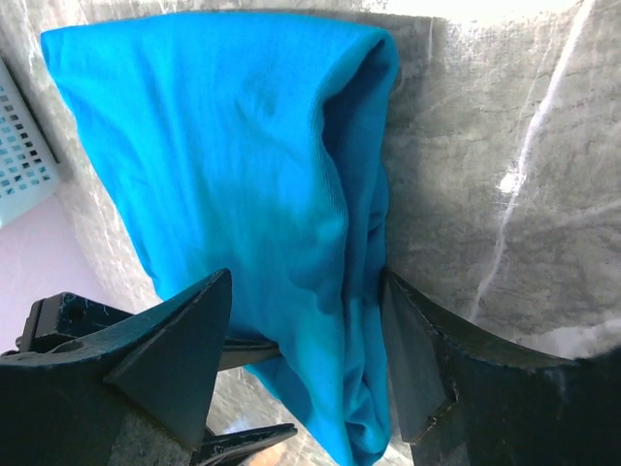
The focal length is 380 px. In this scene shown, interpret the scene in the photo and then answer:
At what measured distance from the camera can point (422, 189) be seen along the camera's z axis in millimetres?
120

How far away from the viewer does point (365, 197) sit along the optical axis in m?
0.118

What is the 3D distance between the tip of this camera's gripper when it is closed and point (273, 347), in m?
0.083

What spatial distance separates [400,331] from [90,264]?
0.744 meters

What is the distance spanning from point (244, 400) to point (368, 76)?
35.6 cm

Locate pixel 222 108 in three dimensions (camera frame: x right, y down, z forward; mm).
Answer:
(-35, -45, 139)

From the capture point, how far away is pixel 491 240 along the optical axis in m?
0.111

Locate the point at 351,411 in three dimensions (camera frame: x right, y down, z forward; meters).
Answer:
(0.014, 0.077, 0.162)

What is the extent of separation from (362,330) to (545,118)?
9.7cm

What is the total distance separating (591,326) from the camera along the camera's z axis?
0.102 m

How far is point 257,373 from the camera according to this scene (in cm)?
24.4

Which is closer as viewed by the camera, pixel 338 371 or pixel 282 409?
pixel 338 371

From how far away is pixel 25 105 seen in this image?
17.37 inches

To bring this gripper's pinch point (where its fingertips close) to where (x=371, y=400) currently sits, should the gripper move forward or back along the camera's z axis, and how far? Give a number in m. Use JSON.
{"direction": "forward", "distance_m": 0.022}

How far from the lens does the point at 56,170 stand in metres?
0.472

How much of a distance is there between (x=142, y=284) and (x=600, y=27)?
0.483 m

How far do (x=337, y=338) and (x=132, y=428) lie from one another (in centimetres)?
8.0

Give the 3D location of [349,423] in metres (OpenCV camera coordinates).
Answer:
(0.015, 0.090, 0.177)

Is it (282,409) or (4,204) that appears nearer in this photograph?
(282,409)

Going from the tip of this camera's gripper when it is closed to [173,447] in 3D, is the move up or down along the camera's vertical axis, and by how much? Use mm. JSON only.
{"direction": "down", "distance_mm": 33}

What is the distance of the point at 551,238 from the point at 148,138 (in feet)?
0.576

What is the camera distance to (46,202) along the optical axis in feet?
2.184

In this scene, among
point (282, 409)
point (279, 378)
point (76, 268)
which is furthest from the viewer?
point (76, 268)

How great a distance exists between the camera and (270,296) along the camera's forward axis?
0.170m

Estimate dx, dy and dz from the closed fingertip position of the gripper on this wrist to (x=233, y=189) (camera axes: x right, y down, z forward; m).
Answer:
(-0.030, -0.035, 0.009)

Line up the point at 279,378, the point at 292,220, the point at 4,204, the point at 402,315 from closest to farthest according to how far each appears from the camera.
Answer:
the point at 402,315
the point at 292,220
the point at 279,378
the point at 4,204
